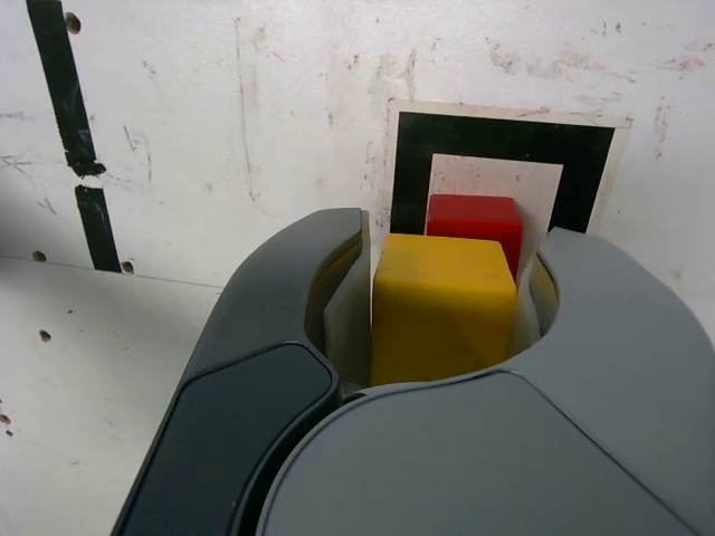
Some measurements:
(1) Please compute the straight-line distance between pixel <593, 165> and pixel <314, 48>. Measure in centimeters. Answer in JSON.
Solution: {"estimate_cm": 14.0}
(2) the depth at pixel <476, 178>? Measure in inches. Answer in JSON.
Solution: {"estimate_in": 8.3}
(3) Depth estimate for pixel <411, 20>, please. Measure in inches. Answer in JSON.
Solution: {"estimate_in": 7.4}
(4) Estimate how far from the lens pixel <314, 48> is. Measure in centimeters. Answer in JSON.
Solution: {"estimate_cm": 20.1}
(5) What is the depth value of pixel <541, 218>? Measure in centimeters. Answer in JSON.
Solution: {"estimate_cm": 21.4}
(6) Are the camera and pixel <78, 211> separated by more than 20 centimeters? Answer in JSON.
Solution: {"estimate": true}
